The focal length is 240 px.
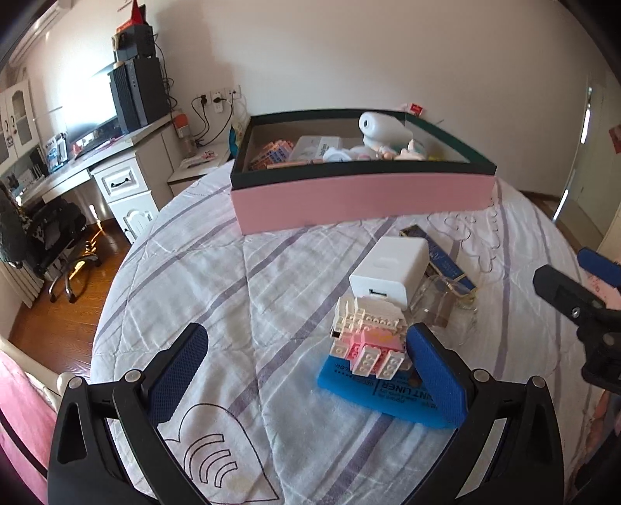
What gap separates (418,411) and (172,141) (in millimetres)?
1356

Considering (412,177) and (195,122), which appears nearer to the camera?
(412,177)

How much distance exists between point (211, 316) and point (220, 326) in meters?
0.011

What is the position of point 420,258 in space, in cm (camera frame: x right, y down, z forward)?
(7.4, 0.2, 14.0)

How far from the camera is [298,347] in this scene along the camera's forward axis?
131 millimetres

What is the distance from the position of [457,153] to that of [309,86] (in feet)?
3.723

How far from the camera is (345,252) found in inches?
7.29

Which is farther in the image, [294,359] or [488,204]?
[488,204]

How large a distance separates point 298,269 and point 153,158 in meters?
1.057

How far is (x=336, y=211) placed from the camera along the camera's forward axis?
207mm

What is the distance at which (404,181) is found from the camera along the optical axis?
192mm

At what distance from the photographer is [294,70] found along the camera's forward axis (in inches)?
38.89

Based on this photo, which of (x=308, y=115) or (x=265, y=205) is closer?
(x=265, y=205)

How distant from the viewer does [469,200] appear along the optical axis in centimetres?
21.3

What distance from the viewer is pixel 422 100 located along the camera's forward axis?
1.105 metres

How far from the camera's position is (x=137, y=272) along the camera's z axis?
0.178m

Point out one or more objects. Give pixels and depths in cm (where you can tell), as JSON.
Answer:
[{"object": "computer tower", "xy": [136, 93], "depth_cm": 68.8}, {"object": "pink-and-white brick model", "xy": [367, 338], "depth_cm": 10.1}, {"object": "white charger", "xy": [390, 272], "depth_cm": 13.3}, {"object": "blue marker box", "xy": [388, 392], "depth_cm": 9.8}, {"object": "blue-gold slim box", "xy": [446, 260], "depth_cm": 15.7}, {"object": "office chair", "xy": [51, 233]}]

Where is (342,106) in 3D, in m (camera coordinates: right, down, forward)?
(0.210, -0.837, 1.149)
